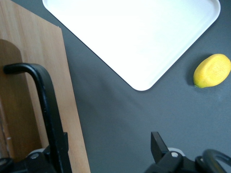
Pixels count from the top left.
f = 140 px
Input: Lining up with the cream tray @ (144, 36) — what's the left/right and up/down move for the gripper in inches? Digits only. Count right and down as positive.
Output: (3.0, -6.0)
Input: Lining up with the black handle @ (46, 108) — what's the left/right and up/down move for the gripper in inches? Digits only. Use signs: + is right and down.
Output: (-1.7, -1.7)
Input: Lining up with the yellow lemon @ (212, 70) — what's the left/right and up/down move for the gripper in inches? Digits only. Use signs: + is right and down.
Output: (8.3, -2.7)
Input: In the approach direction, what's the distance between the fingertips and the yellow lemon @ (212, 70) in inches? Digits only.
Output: 5.8
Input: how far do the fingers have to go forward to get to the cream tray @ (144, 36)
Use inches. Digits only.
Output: 8.3
